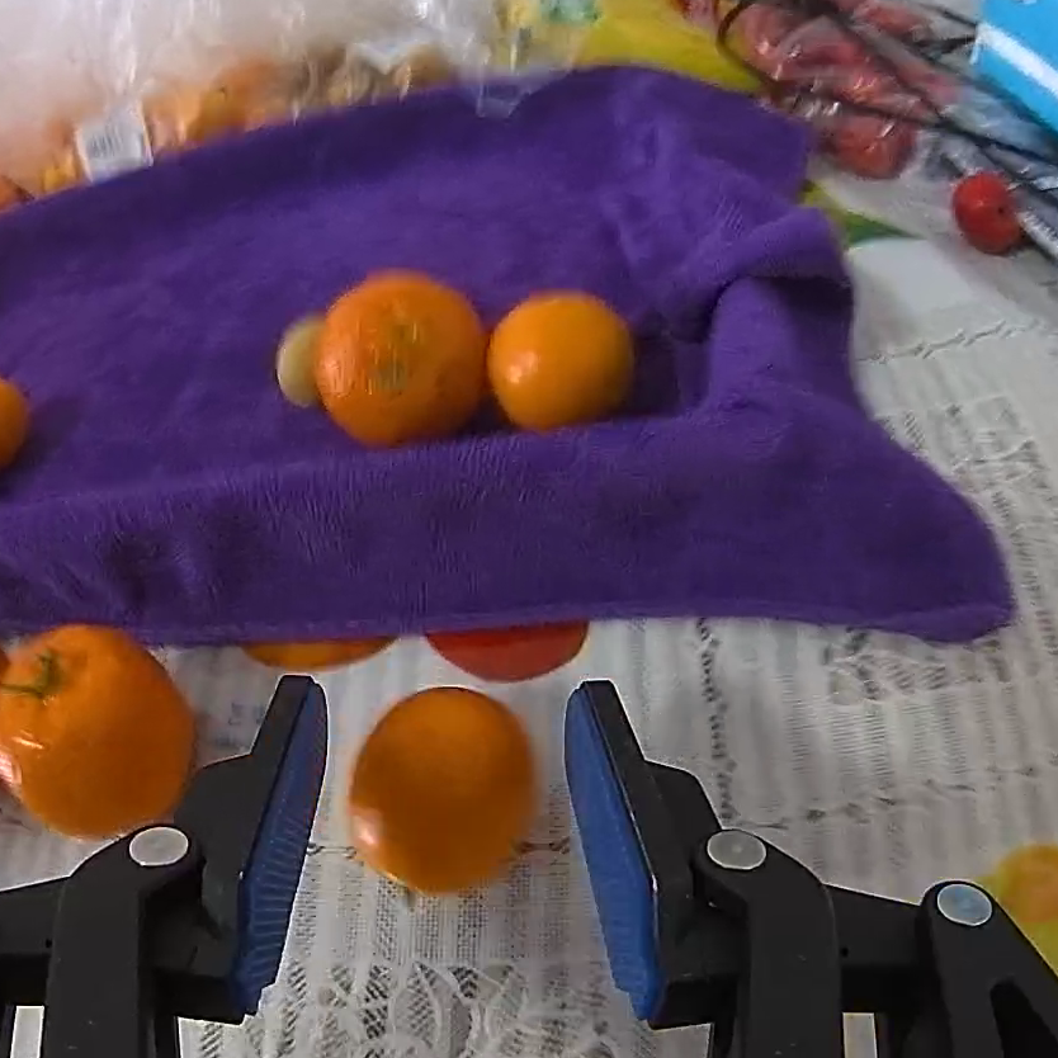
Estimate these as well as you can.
[request] Getting the loose orange seen at (440,787) to the small red fruit seen at (987,213) means moving it which way on screen, right or left?
(1) left (2) right
[reply] 2
[request] So the gripper opens to 44 mm. Is the loose orange seen at (440,787) too wide for it?
(1) No (2) Yes
[reply] 1
[request] Should the loose orange seen at (440,787) go down or up in the frame in order to reach the small red fruit seen at (987,213)?
(1) down (2) up
[reply] 2
[request] Does the small red fruit seen at (987,213) lie farther from the camera than the loose orange seen at (440,787), or closer to it?
(1) farther (2) closer
[reply] 1
